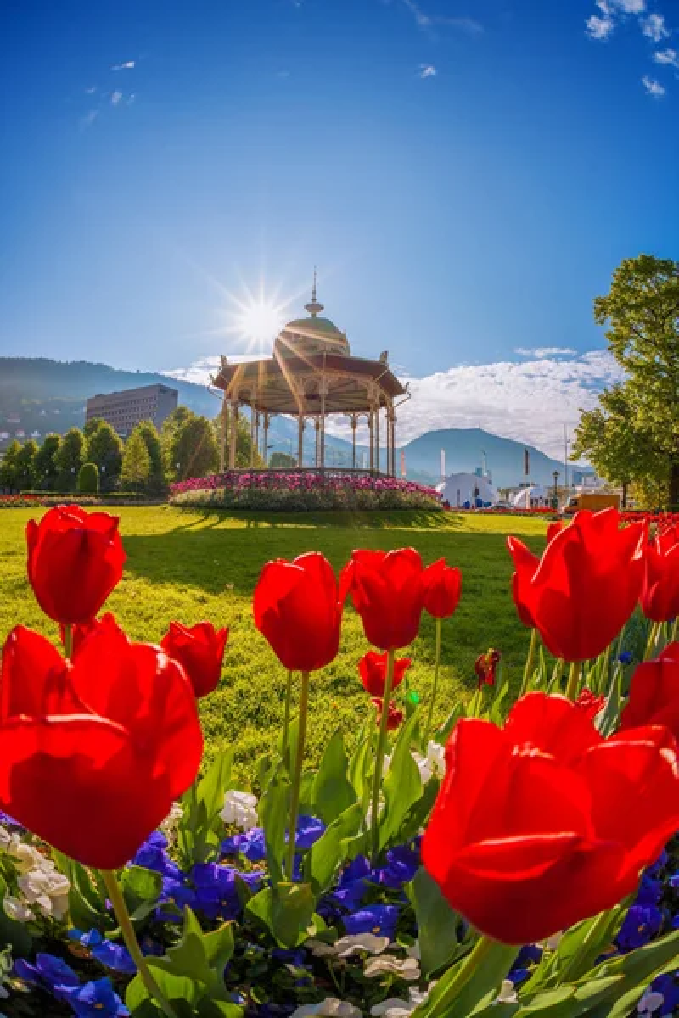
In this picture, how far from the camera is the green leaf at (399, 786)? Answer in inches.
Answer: 31.0 in
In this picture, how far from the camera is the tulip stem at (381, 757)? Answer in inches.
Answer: 30.3 in
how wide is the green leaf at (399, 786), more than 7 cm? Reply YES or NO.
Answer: NO
